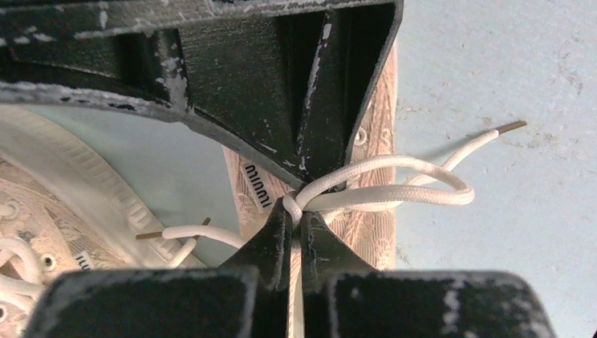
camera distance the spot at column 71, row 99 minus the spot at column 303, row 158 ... -56 mm
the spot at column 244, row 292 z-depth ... 35 mm
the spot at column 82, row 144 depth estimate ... 209 mm
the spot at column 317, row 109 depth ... 108 mm
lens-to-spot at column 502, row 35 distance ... 199 mm
